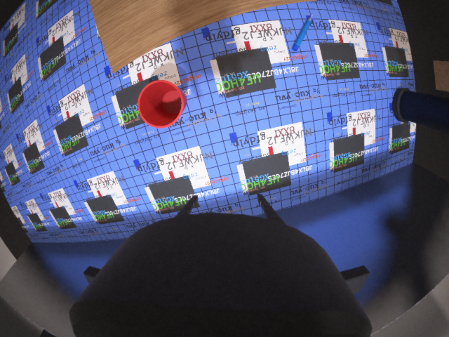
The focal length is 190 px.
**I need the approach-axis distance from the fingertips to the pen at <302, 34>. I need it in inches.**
6.6 in

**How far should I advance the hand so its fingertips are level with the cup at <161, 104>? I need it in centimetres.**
17.6 cm

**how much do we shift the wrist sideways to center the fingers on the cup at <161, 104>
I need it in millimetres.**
120 mm left

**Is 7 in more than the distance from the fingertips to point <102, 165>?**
no

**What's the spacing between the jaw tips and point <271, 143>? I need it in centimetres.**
22.4 cm

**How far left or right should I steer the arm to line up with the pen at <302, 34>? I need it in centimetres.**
13.2 cm right

